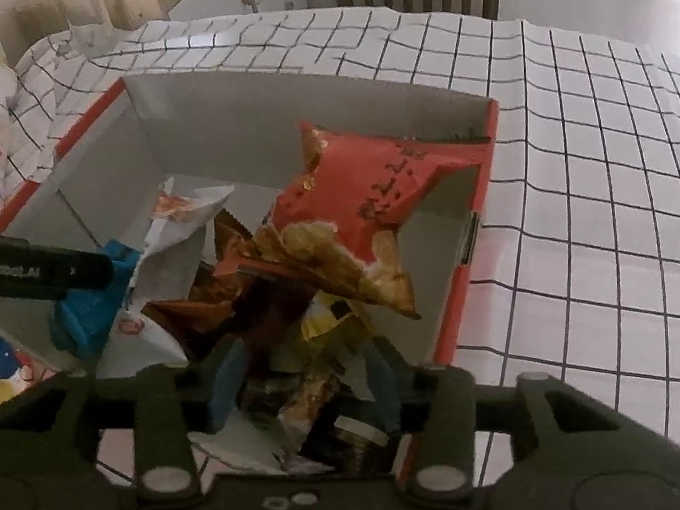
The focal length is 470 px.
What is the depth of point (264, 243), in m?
0.24
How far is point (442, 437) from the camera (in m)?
0.07
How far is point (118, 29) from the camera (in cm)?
64.0
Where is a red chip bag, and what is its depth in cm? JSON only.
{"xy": [334, 225], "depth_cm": 19.6}
